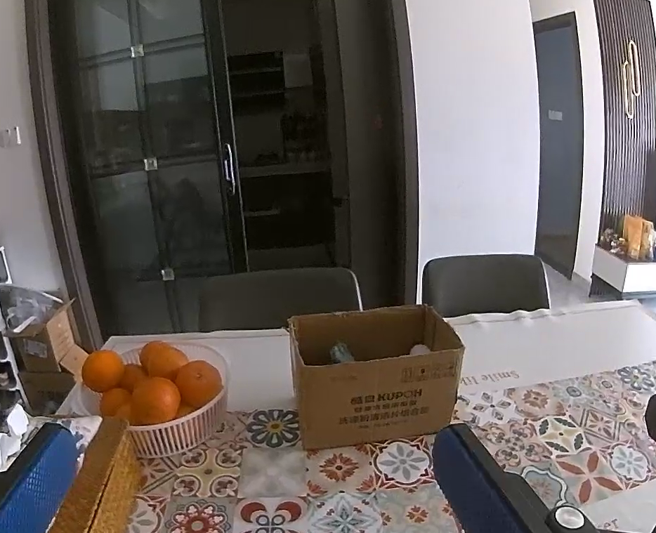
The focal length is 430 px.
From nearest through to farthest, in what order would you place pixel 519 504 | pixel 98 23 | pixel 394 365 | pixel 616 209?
pixel 519 504, pixel 394 365, pixel 98 23, pixel 616 209

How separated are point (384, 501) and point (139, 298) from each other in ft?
5.521

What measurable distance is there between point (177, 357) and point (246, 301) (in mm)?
343

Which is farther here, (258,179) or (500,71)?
(258,179)

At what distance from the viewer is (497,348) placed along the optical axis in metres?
0.850

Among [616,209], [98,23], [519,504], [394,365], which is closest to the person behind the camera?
[519,504]

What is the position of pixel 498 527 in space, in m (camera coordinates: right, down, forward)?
(0.040, 0.055, 0.077)

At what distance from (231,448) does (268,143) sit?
1.536 m

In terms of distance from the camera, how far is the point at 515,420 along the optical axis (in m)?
0.631

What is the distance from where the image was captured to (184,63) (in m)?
1.567

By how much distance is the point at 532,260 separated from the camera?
1078mm

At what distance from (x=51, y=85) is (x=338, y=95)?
125.8cm

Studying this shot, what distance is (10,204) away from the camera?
5.073 feet

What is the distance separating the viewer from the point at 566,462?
0.528 m

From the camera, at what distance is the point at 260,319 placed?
965 millimetres

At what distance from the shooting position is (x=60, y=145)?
61.08 inches

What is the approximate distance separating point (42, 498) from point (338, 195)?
6.298 feet

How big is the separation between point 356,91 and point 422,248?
0.734 meters

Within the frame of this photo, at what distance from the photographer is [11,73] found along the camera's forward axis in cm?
136.6

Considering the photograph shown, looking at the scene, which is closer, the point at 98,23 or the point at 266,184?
the point at 98,23

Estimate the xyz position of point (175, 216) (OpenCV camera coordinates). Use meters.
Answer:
(-0.651, -0.223, 1.773)

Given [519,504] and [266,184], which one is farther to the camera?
[266,184]

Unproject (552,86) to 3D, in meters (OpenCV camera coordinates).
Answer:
(2.100, -1.645, 3.322)
